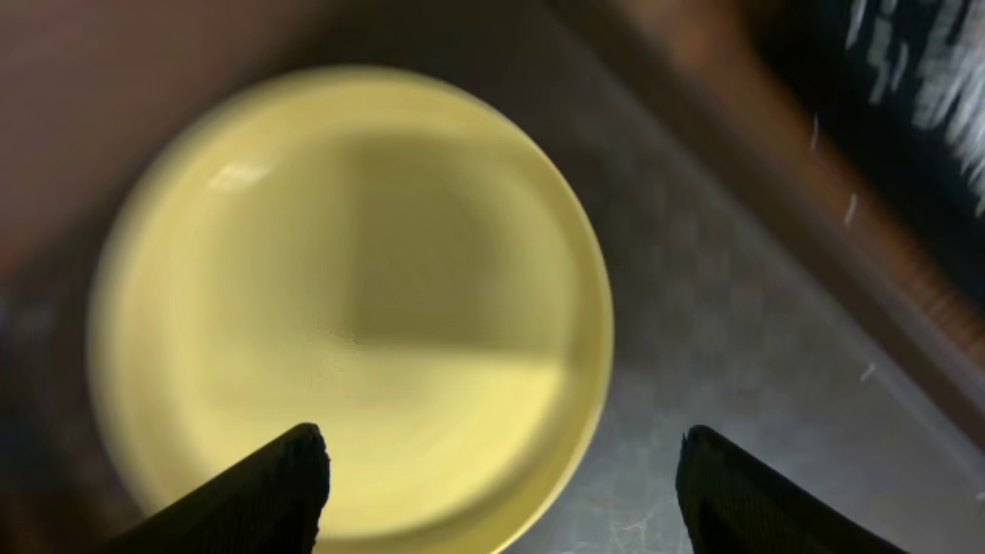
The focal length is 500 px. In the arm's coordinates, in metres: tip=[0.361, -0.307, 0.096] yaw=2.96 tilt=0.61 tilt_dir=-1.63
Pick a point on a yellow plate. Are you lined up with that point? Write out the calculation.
Yellow plate: at (347, 308)
Spot straight below the gripper: (514, 403)
Gap right in the picture ≈ -0.068 m
Gap up in the picture ≈ 0.035 m
Picture right, in the arm's axes = (cos(yaw), sin(yaw)) = (cos(2.96), sin(2.96)) = (-0.984, 0.181)
Picture up, in the arm's axes = (-sin(yaw), cos(yaw)) = (-0.181, -0.984)
Move = gap right × picture right + gap up × picture up = -0.068 × (-0.984, 0.181) + 0.035 × (-0.181, -0.984) = (0.061, -0.047) m
New position = tip + move = (0.361, -0.307) + (0.061, -0.047) = (0.422, -0.354) m
Length of the move = √(0.061² + (-0.047)²) = 0.077 m
Lined up (within 0.02 m)? 0.077 ≥ 0.02, so no
